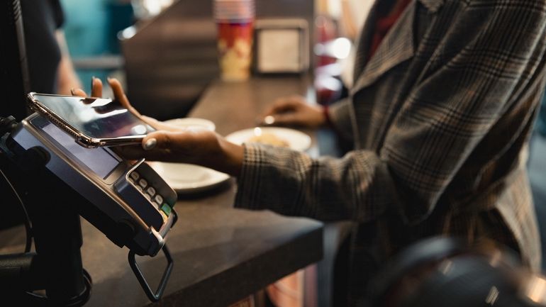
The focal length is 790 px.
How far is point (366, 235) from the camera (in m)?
1.23
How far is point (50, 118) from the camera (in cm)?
79.4
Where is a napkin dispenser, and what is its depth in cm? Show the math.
Location: (281, 46)
Opposite edges: (257, 72), (306, 20)
Size in the image = sqrt((306 - 257)^2 + (72 - 20)^2) = 71 px
True size: about 17.5 cm
Distance from the camera = focal length * true size / size in the image = 790 * 17.5 / 71 = 194.7 cm
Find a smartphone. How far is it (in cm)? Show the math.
Location: (91, 119)
Opposite edges: (28, 99), (154, 130)
Size in the image = sqrt((154 - 28)^2 + (130 - 99)^2) = 130 px
True size: about 13.9 cm
Distance from the camera = focal length * true size / size in the image = 790 * 13.9 / 130 = 84.5 cm
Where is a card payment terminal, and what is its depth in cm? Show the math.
Location: (106, 186)
Opposite edges: (22, 120), (166, 232)
Size in the image = sqrt((166 - 22)^2 + (232 - 120)^2) = 182 px
True size: about 18.9 cm
Distance from the camera = focal length * true size / size in the image = 790 * 18.9 / 182 = 82.0 cm
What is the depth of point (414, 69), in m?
1.07
